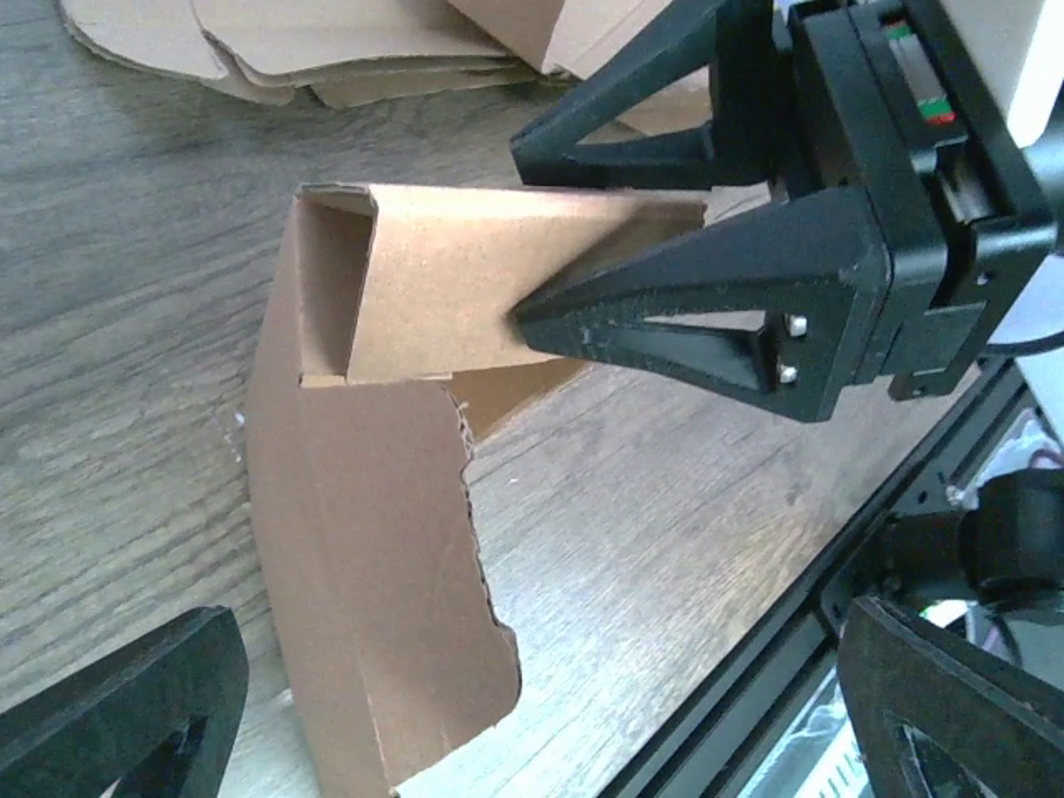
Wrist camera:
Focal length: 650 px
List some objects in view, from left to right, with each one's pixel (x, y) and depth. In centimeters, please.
1. brown cardboard piece: [361, 52]; 34.8 cm
2. flattened cardboard box: [388, 344]; 14.9 cm

